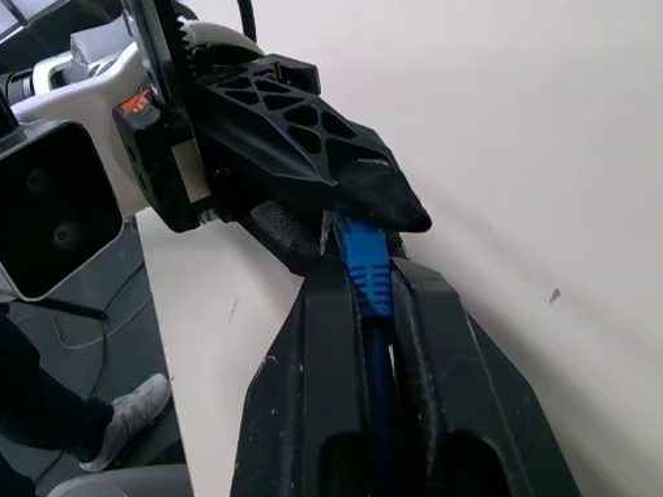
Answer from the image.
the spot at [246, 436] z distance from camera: 6 cm.
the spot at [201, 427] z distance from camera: 23 cm.
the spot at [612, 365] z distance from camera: 17 cm.
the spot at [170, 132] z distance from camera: 14 cm.
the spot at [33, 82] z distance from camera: 23 cm.
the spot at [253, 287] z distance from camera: 27 cm.
